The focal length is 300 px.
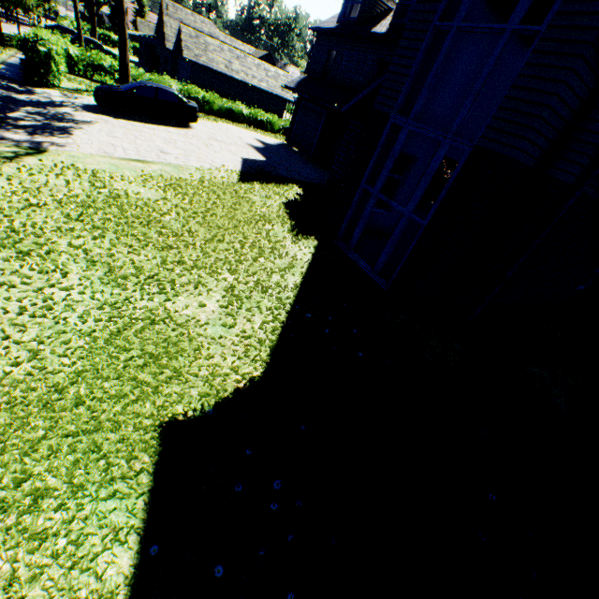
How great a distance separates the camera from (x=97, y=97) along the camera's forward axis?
47.8 feet

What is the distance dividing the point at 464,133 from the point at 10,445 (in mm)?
13650

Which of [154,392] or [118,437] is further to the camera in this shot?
[154,392]

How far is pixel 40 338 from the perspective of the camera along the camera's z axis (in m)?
4.45

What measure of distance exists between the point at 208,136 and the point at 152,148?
501 centimetres

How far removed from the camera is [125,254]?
6.45m

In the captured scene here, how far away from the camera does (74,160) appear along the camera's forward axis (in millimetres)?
9625

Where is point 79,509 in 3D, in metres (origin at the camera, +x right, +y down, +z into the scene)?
(-2.25, 2.14, 3.05)

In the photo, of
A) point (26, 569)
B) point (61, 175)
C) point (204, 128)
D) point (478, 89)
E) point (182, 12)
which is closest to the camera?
point (26, 569)

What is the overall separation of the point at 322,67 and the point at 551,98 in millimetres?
18709

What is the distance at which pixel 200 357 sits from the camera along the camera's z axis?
4938mm

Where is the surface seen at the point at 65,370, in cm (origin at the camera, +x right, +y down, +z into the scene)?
(-326, 98, 416)

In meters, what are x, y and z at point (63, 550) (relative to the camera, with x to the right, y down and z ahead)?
(-2.20, 2.34, 2.79)

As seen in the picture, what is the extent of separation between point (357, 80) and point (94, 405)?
772 inches

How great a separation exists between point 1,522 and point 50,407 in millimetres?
1215

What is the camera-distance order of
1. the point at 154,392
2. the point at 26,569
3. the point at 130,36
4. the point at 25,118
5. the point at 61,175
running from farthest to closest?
the point at 130,36 > the point at 25,118 > the point at 61,175 > the point at 154,392 > the point at 26,569

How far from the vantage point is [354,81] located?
1694cm

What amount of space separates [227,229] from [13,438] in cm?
632

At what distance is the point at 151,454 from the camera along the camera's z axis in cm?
362

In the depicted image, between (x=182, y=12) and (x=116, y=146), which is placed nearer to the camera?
(x=116, y=146)

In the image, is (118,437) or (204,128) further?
(204,128)

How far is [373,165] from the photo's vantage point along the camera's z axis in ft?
26.5

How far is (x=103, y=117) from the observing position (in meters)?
14.1
